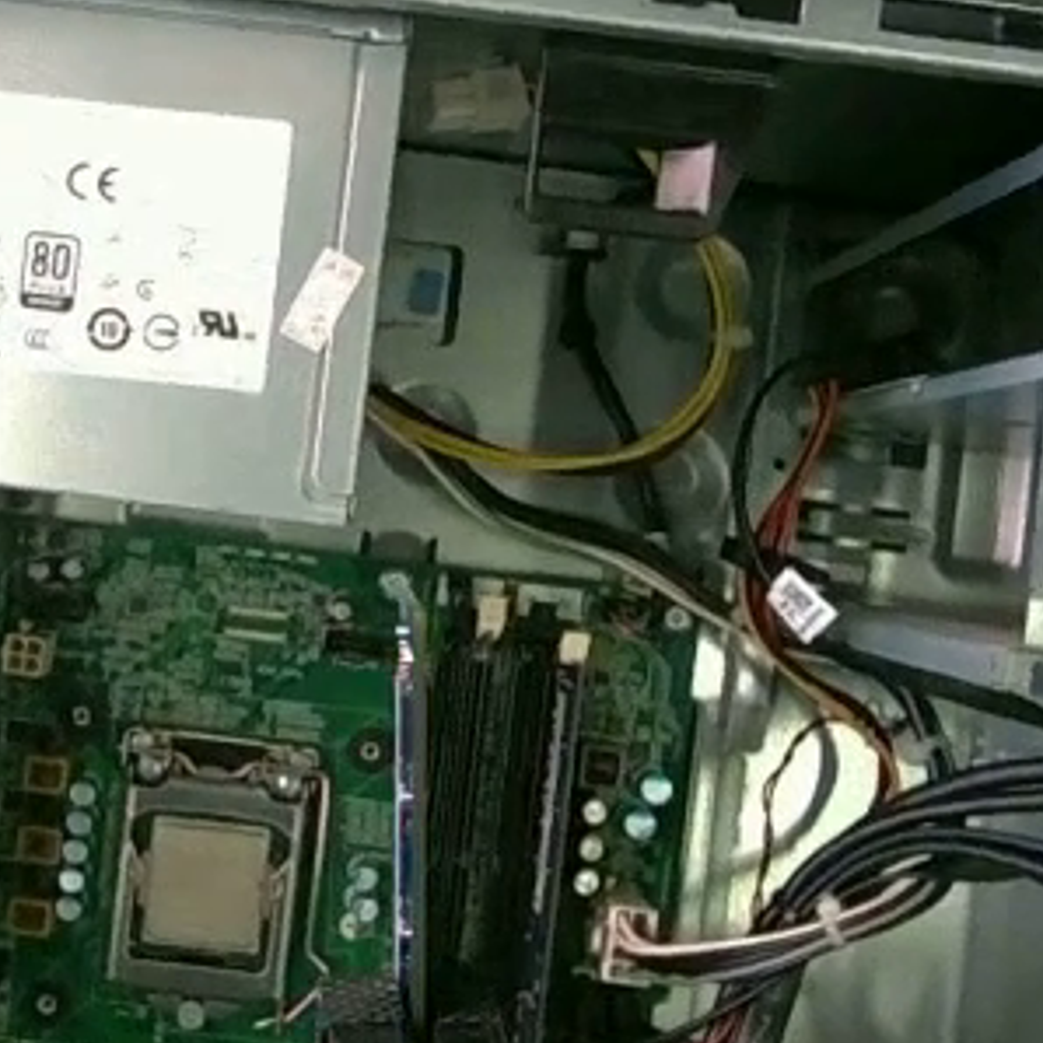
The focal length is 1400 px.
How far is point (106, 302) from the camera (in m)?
0.22
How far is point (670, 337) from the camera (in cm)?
36.5
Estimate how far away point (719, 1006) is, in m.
0.30
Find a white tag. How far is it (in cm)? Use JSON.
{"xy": [309, 320], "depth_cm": 21.5}
